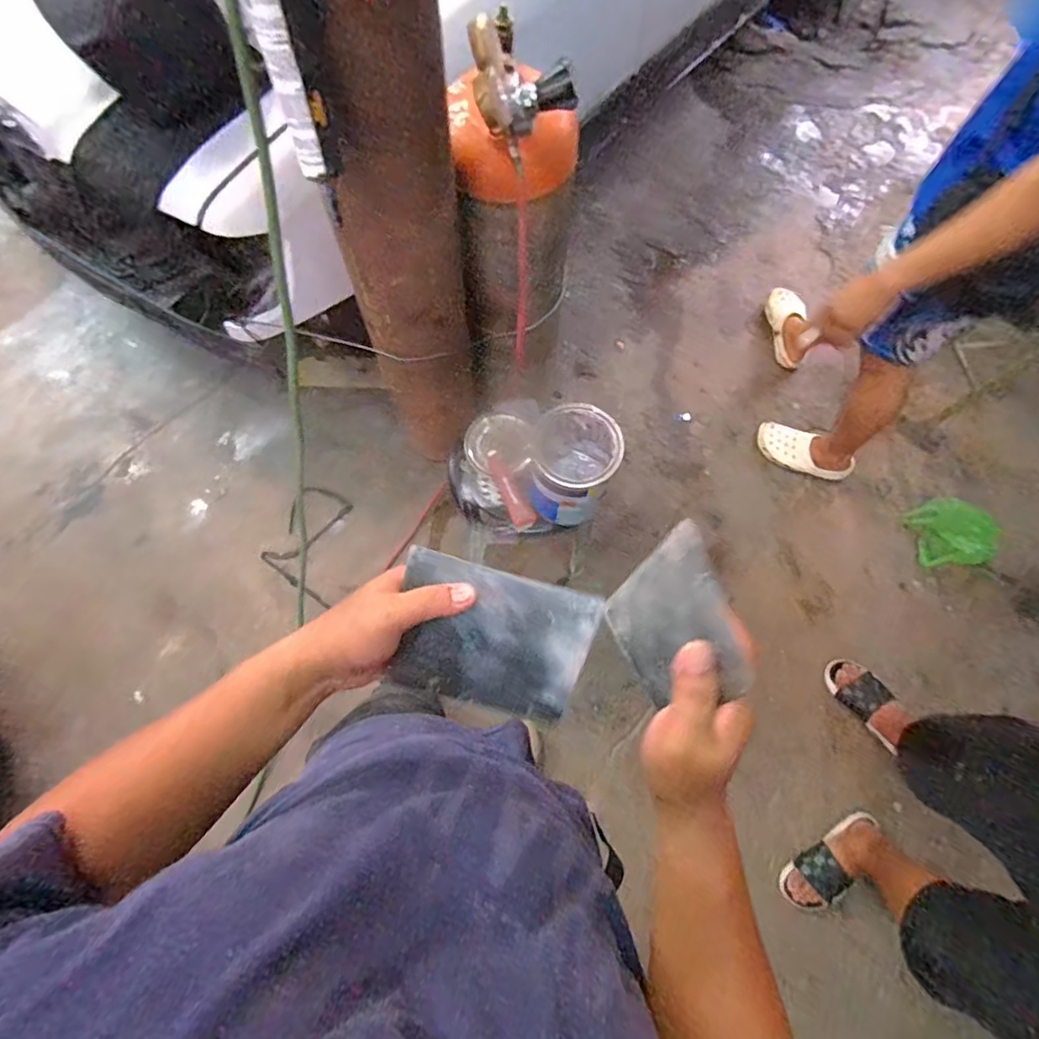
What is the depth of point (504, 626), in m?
0.385
